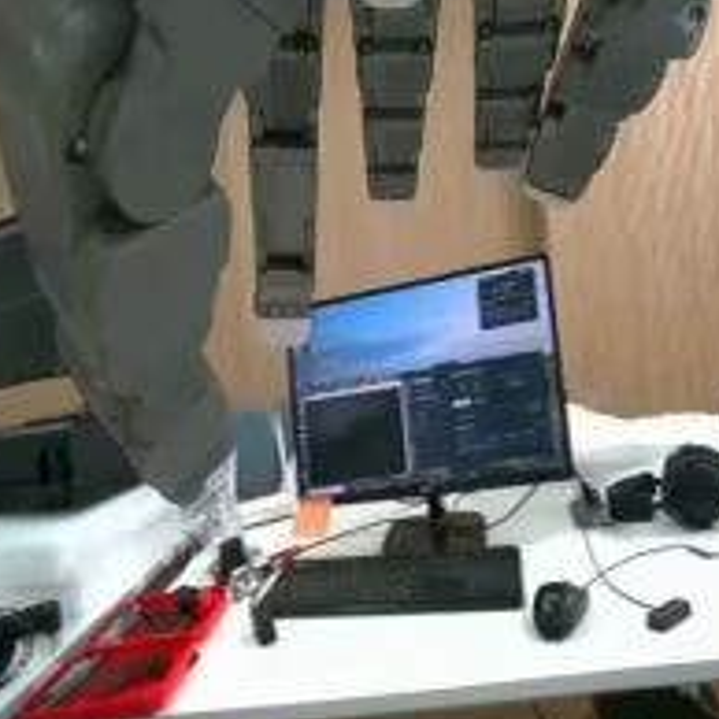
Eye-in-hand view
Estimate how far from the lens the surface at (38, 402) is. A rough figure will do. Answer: It's about 120 in away.
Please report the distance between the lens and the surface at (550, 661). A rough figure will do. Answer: 25 in or so.
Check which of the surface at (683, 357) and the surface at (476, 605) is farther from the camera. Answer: Probably the surface at (683, 357).
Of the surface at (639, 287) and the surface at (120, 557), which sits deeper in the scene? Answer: The surface at (639, 287) is more distant.
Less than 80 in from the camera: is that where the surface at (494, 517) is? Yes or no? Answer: Yes.
